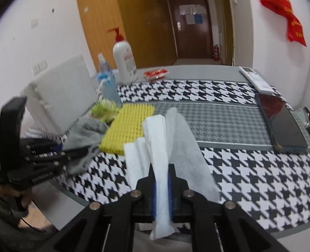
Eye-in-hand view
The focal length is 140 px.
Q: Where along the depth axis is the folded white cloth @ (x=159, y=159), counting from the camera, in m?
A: approx. 0.11 m
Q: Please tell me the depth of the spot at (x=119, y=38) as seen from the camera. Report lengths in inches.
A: approx. 14 in
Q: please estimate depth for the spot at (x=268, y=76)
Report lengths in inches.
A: approx. 35 in
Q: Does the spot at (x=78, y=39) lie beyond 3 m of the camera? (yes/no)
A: no
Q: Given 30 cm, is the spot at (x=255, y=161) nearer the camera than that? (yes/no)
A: yes
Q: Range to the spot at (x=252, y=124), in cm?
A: approx. 19 cm
